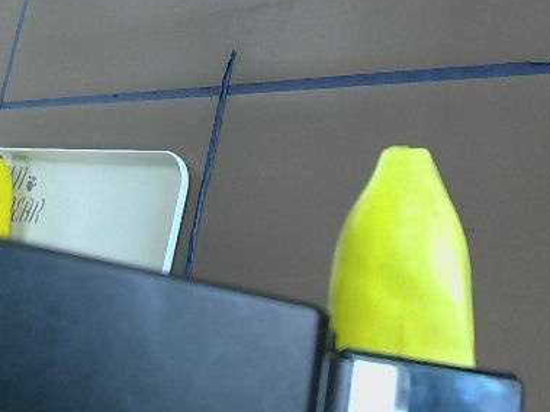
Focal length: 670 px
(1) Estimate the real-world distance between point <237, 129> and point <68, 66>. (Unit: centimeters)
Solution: about 30.3 cm
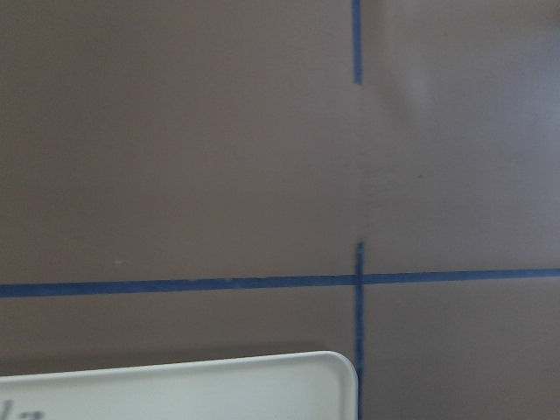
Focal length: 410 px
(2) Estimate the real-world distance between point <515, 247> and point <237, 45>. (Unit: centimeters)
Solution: about 38.6 cm
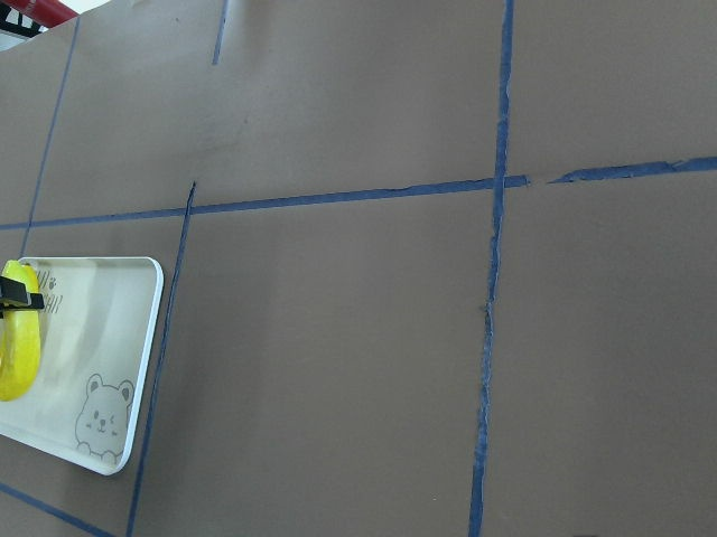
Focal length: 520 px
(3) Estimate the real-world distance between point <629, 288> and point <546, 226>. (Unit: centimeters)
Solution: about 7.8 cm
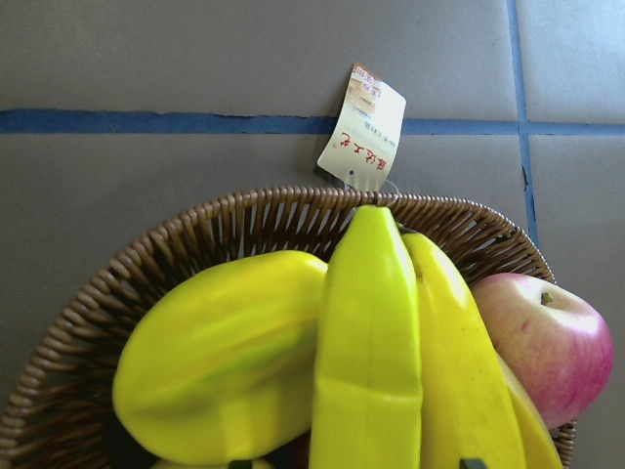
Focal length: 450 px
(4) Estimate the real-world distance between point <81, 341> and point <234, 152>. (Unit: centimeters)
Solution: about 11.2 cm
